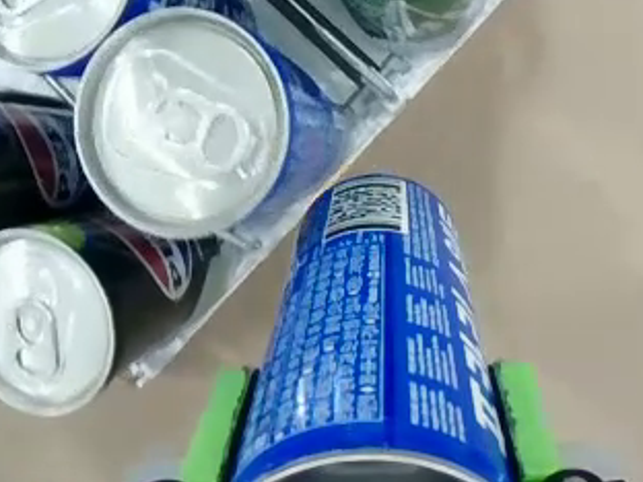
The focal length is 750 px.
Between pixel (x=62, y=274) and the blue-and-white beverage can at (x=369, y=353), the lens is nearest to the blue-and-white beverage can at (x=369, y=353).
Relative to the camera, pixel (x=102, y=301) sits at a depth of 19 cm.
The distance between the lens and pixel (x=244, y=326) is 32 cm.
Straight-line distance, the blue-and-white beverage can at (x=369, y=353) to pixel (x=31, y=400): 12 cm.
The distance separating pixel (x=188, y=412) and pixel (x=62, y=274) is roughly 15 cm.
The photo places pixel (x=188, y=412) at a depth of 33 cm.
The range from the camera to pixel (x=641, y=239) is 29 cm.
